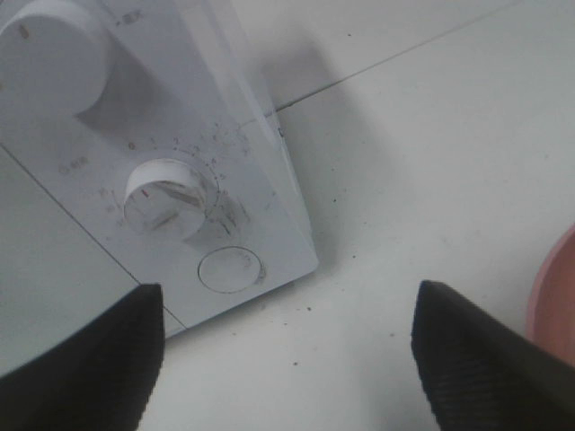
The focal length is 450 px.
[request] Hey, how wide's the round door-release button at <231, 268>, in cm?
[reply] Around 3.5 centimeters.
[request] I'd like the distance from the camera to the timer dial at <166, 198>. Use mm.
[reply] Around 201 millimeters.
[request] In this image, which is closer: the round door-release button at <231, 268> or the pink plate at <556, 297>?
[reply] The pink plate.
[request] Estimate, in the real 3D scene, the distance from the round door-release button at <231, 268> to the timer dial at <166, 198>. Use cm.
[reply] Around 6.9 centimeters.
